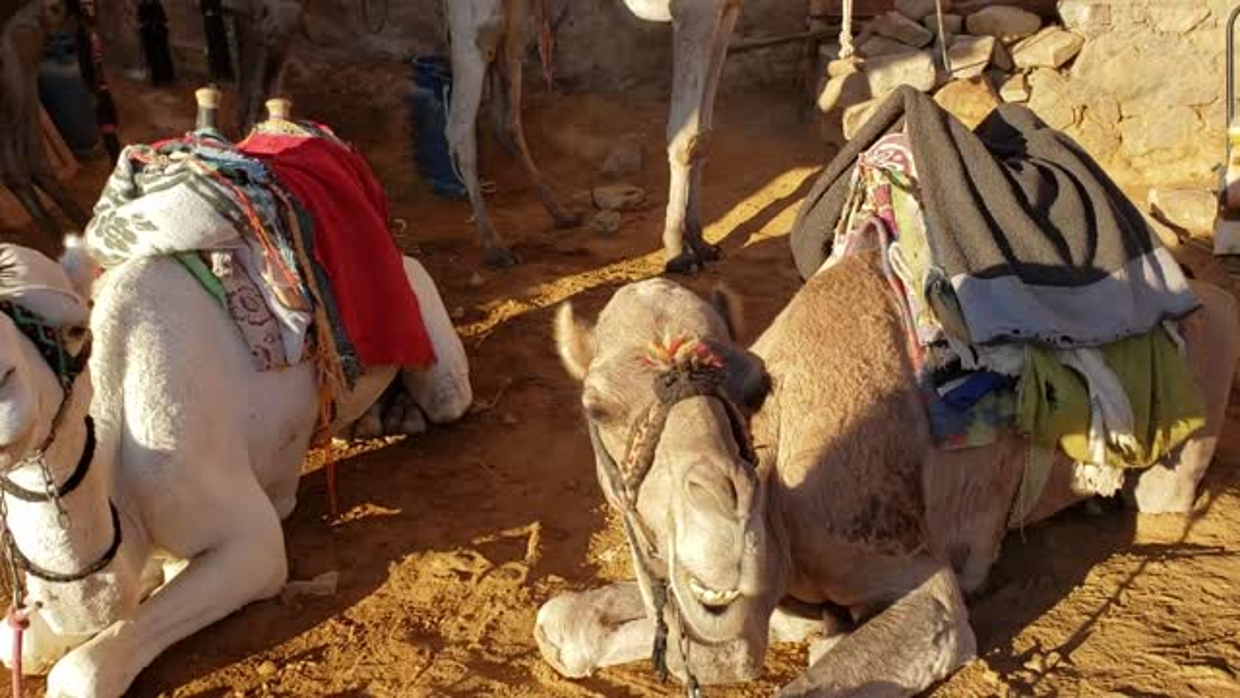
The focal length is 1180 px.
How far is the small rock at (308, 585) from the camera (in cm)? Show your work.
Opposite edges: (280, 593), (339, 581)
Physical size ≈ 21.0 cm
Size in the image = √((339 - 280)² + (593 - 581)²) = 60 px
Distance from the camera = focal length × physical size / size in the image = 1180 × 21.0 / 60 = 413.0 cm
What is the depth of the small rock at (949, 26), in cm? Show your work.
Opposite edges: (921, 23), (962, 24)
Physical size ≈ 33.0 cm
Size in the image = √((962 - 921)² + (24 - 23)²) = 41 px
Distance from the camera = focal length × physical size / size in the image = 1180 × 33.0 / 41 = 949.8 cm
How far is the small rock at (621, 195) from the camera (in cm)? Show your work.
Opposite edges: (592, 201), (645, 193)
Physical size ≈ 40.4 cm
Size in the image = √((645 - 592)² + (201 - 193)²) = 54 px
Distance from the camera = focal length × physical size / size in the image = 1180 × 40.4 / 54 = 882.8 cm
